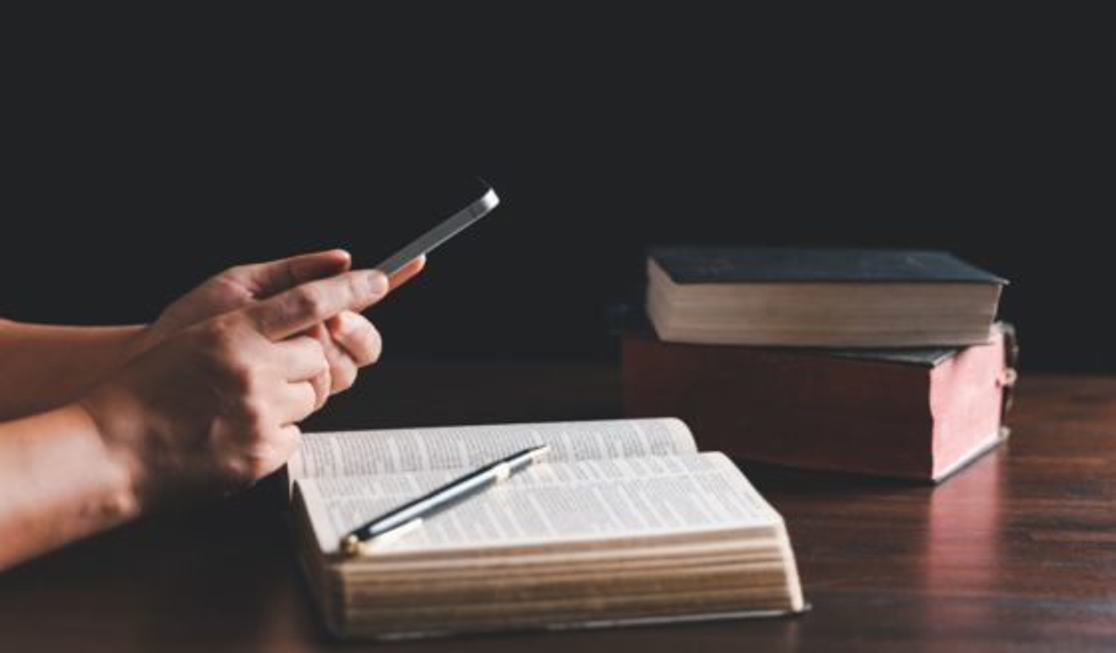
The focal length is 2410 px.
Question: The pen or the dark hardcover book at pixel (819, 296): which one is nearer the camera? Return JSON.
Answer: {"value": "pen"}

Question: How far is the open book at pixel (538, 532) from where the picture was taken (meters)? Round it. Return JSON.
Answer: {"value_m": 1.1}

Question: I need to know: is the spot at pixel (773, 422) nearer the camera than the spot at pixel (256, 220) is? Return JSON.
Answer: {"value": true}

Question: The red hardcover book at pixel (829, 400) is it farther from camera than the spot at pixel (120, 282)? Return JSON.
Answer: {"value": false}

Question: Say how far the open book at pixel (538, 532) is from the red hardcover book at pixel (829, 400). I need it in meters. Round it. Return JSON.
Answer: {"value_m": 0.3}

